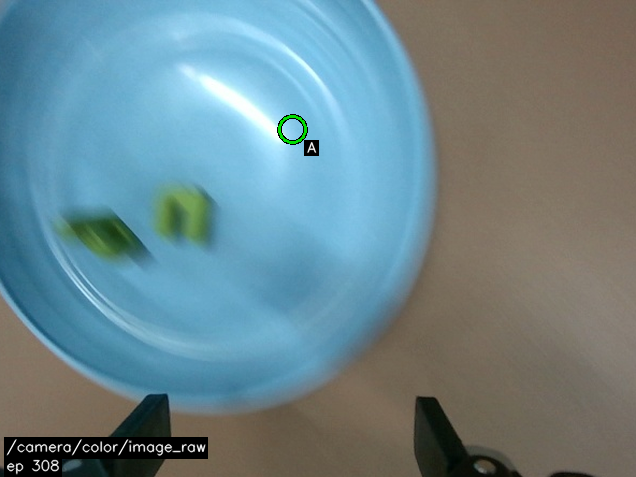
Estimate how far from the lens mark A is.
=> 179 millimetres.
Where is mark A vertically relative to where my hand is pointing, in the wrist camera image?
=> Up: 118 millimetres.
